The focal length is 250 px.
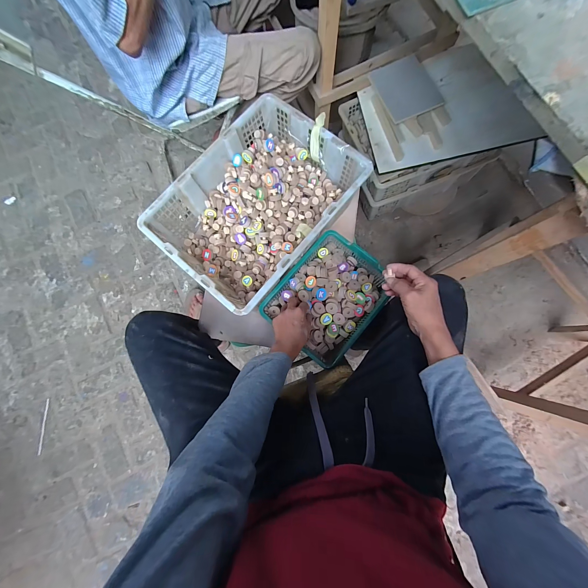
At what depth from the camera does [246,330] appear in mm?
689

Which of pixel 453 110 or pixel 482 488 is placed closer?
pixel 482 488

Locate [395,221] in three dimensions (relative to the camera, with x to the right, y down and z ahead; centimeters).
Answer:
(43.3, -30.8, 105.1)

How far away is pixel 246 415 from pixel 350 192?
1.644ft

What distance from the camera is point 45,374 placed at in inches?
39.80

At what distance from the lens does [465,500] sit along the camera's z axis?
1.067 feet

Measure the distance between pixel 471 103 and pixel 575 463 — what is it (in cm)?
124.0

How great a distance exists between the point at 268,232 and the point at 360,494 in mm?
555

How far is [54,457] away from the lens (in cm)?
97.2

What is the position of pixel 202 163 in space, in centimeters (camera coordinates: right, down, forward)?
(-22.5, -31.9, 60.7)

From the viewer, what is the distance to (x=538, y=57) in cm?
26.3

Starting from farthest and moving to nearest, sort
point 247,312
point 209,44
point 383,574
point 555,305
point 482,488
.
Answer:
point 555,305
point 209,44
point 247,312
point 482,488
point 383,574

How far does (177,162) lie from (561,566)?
1484 mm

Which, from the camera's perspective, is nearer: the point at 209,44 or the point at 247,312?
the point at 247,312

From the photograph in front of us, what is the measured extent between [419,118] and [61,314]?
1.54 metres

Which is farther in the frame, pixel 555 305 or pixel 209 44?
pixel 555 305

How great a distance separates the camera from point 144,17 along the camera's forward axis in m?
0.46

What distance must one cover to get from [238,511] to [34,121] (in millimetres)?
1839

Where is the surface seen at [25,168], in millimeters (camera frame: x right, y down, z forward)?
(-1246, -581, 1149)

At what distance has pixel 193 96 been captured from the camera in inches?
25.51

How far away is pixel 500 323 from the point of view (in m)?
0.95

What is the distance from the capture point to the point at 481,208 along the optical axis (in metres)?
1.03

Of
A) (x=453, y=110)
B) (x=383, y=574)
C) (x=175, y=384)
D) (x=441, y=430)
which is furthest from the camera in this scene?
(x=453, y=110)
